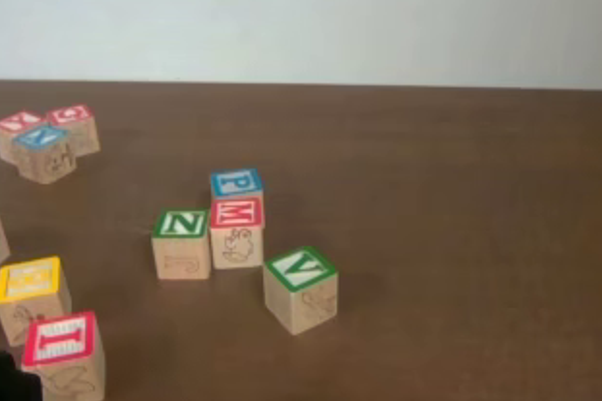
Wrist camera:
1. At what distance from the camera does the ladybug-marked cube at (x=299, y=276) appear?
32.9 cm
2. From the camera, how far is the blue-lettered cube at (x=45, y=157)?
45.5 cm
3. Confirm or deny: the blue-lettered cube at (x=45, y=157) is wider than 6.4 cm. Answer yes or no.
no
